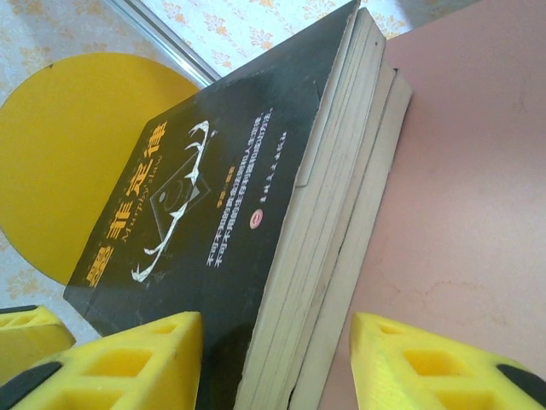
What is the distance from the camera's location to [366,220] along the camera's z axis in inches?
5.09

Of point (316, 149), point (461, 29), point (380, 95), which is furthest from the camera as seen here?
point (461, 29)

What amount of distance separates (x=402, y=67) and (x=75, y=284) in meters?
0.244

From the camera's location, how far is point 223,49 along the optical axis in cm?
64.9

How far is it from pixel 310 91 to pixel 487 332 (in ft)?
0.289

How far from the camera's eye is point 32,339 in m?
0.177

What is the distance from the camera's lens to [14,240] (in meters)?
0.225

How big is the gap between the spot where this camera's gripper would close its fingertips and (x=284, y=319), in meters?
0.004

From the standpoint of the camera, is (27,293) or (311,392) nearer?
(311,392)

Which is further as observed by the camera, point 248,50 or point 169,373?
point 248,50

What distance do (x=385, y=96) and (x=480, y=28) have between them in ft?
0.194

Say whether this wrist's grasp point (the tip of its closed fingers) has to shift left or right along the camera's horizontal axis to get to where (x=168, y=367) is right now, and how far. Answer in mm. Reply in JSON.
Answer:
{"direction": "left", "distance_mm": 21}

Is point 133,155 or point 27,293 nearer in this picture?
point 133,155

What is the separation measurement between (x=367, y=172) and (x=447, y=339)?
7.1cm

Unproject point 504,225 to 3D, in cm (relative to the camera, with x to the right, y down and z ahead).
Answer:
(6.9, 0.7, 9.9)

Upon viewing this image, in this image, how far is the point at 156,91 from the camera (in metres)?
0.287

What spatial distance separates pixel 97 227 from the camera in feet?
0.806

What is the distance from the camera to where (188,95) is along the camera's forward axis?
305 mm

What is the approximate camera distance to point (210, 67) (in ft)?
2.391

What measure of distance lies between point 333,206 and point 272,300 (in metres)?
0.038

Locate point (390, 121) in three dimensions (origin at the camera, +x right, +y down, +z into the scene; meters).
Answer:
(0.048, -0.034, 0.141)

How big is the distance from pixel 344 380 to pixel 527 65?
131 mm

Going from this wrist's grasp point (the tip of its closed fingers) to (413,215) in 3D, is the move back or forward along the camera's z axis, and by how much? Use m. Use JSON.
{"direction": "forward", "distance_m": 0.030}

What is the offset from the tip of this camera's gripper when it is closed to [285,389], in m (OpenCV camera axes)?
(0.002, 0.021, 0.006)

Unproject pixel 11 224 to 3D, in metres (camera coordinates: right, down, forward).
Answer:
(-0.180, 0.015, 0.224)

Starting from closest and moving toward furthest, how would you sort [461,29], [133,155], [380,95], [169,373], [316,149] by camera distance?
[169,373] < [316,149] < [380,95] < [461,29] < [133,155]

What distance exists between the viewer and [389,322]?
82 millimetres
